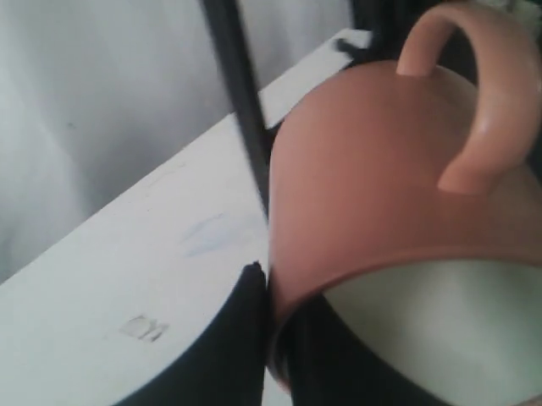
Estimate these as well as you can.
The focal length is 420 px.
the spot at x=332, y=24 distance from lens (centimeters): 85.3
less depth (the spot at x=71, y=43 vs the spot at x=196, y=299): spot at x=196, y=299
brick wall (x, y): Brick wall not found.
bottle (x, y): Not in this picture.
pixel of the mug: x=381, y=169
